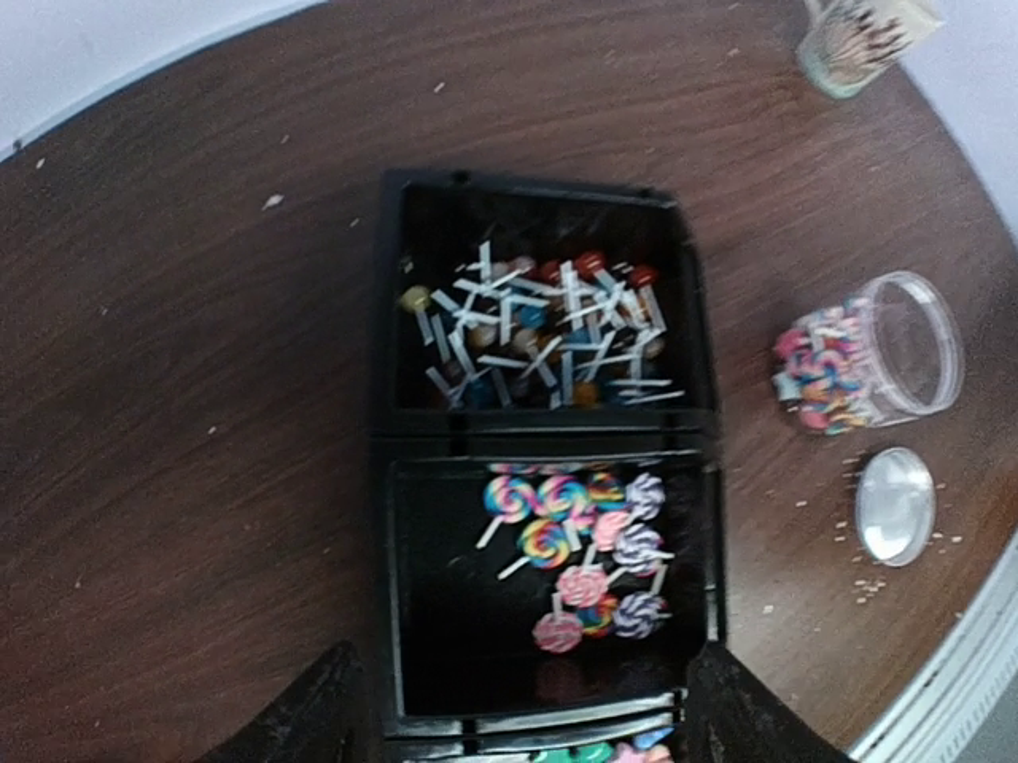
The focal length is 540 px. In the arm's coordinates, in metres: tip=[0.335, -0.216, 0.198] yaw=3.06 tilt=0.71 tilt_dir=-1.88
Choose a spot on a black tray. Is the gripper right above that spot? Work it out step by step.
Black tray: at (436, 213)
Spot straight below the gripper: (459, 589)
Offset right in the image ~ -0.023 m
Offset up in the image ~ 0.175 m
Image right, in the arm's axes = (cos(yaw), sin(yaw)) = (cos(3.06), sin(3.06)) = (-0.997, 0.082)
Image up, in the arm's axes = (-sin(yaw), cos(yaw)) = (-0.082, -0.997)
Move = offset right * image right + offset up * image up = -0.023 * (-0.997, 0.082) + 0.175 * (-0.082, -0.997) = (0.009, -0.176) m
Target = tip + move = (0.335, -0.216) + (0.009, -0.176) = (0.344, -0.392) m
Distance to move = sqrt(0.009**2 + (-0.176)**2) = 0.176 m
Lined up (within 0.02 m)? 0.176 >= 0.02, so no
